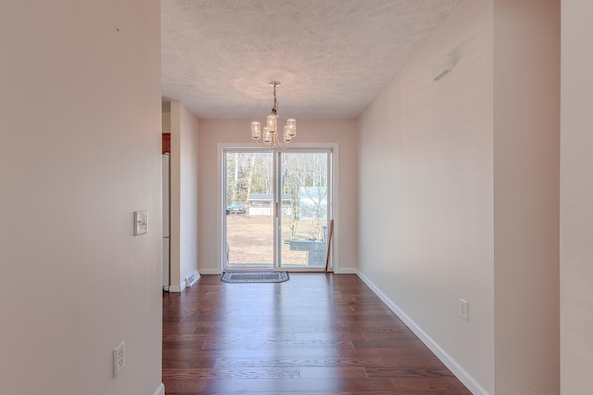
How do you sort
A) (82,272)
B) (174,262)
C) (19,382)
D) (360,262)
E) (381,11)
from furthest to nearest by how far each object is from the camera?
(360,262), (174,262), (381,11), (82,272), (19,382)

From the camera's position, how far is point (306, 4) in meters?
2.00

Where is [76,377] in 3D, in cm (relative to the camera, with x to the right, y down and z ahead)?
(-80, 65, 110)

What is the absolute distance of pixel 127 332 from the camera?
146cm

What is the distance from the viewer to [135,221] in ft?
5.04

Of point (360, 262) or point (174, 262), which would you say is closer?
point (174, 262)

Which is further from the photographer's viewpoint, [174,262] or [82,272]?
[174,262]

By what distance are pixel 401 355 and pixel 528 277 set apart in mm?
1102

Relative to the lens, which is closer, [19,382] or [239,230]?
[19,382]

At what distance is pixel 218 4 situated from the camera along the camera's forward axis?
1987 mm

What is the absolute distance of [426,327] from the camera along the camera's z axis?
2.56m

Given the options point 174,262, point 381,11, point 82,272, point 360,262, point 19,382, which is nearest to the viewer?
point 19,382

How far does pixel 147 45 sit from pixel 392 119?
2.48m

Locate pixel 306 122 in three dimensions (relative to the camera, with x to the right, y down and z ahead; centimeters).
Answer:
(15, -120, 498)

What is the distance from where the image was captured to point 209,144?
16.1 ft

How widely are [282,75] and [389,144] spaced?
1.37 meters

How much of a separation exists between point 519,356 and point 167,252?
3.70 metres

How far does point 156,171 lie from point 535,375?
245 cm

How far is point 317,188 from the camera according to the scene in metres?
5.16

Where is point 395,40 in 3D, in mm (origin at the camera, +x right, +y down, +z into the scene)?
(780, -1242, 2487)

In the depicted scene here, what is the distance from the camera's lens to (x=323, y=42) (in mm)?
2474

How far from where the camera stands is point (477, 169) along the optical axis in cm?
189

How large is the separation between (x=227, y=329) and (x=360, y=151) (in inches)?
126
